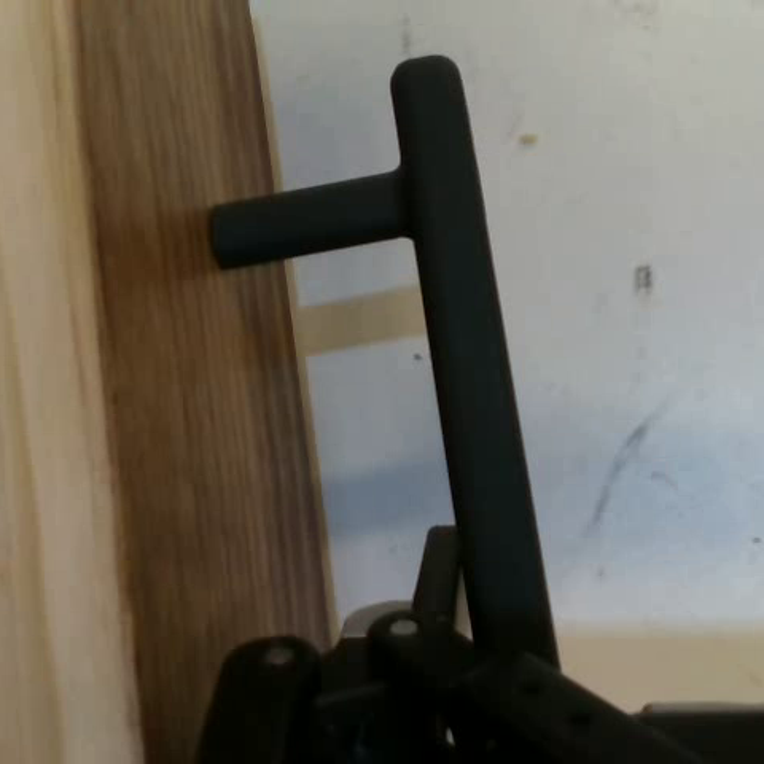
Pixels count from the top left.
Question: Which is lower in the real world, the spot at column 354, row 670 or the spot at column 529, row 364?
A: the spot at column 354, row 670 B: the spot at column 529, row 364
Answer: B

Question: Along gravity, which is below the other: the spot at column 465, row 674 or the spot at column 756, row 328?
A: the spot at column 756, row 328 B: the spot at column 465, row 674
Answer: A

